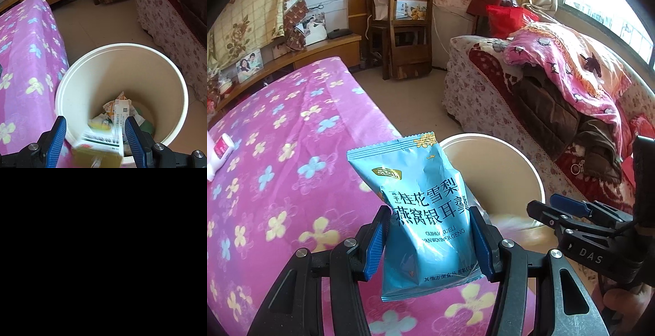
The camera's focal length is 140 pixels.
How far from the camera would you say the point at column 187, row 105 is? Use mm.
217
For this image, determine the depth of the point at column 151, row 1. Use mm.
587
So how far away from us is the point at column 23, row 19 in this picture? Use mm.
383
Could you estimate how much farther the point at column 82, row 52 is from the camera than the point at column 48, row 139? Use mm.
808
Based on this photo, what's the distance between the point at column 112, row 120 and the point at column 23, row 19? Use mm.
451
